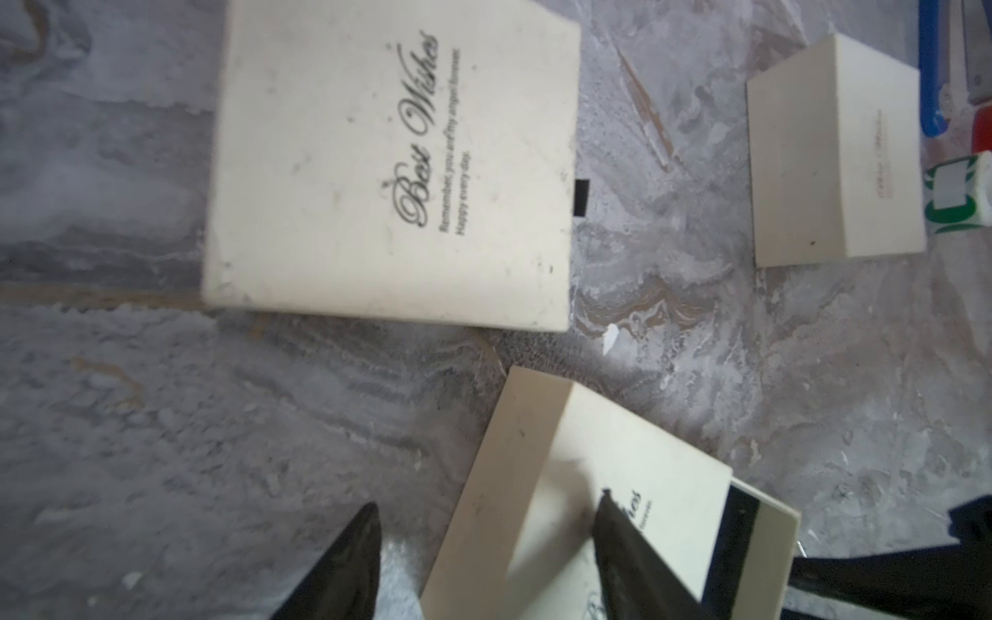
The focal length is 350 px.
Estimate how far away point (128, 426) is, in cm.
8.3
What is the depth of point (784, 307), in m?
0.195
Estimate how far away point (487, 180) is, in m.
0.083
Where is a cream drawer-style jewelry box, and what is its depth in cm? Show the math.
Position in the image: (394, 179)
Edges: (215, 142), (573, 168)
Size in the image = sqrt((573 - 215)**2 + (168 - 142)**2) = 359 px
True size ~ 7.8 cm
Distance from the camera = focal length * true size / size in the image = 350 * 7.8 / 359 = 7.6 cm
